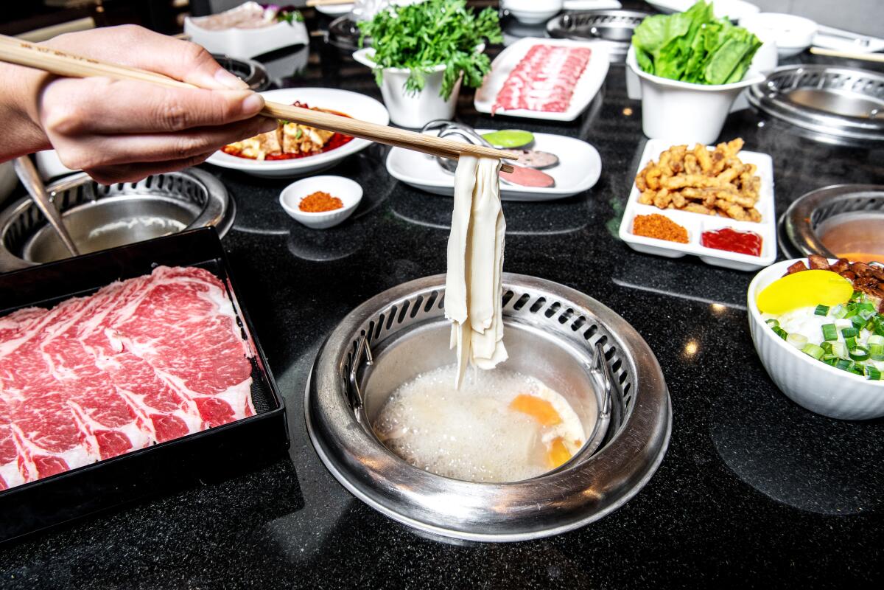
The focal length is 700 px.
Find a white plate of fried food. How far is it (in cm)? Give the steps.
Position in the image: (302, 138)
Edge pixels: (208, 163), (381, 105)
Span in the image = sqrt((381 - 208)^2 + (163 - 105)^2) = 182 px
Physical span ≈ 20.9 cm
Distance from the camera = focal length * physical span / span in the image = 700 * 20.9 / 182 = 80.4 cm
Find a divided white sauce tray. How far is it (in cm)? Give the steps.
Position in the image: (706, 221)
Edge pixels: (623, 214), (775, 225)
Span in the image = sqrt((775 - 623)^2 + (225 - 214)^2) = 152 px
Physical span ≈ 14.5 cm
Distance from the camera = focal length * physical span / span in the image = 700 * 14.5 / 152 = 66.8 cm
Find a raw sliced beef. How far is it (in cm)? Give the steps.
Position in the image: (544, 79)
Edge pixels: (491, 110), (591, 51)
Span in the image = sqrt((591 - 491)^2 + (110 - 51)^2) = 116 px
Physical span ≈ 15.9 cm
Distance from the camera = focal length * physical span / span in the image = 700 * 15.9 / 116 = 95.9 cm
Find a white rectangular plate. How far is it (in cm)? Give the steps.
Position in the image: (564, 173)
Edge pixels: (389, 172), (601, 168)
Span in the image = sqrt((601 - 389)^2 + (172 - 168)^2) = 212 px
Physical span ≈ 24.2 cm
Distance from the camera = focal length * physical span / span in the image = 700 * 24.2 / 212 = 79.9 cm
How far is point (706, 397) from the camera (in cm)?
54.4
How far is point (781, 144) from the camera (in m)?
0.863
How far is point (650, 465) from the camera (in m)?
0.498
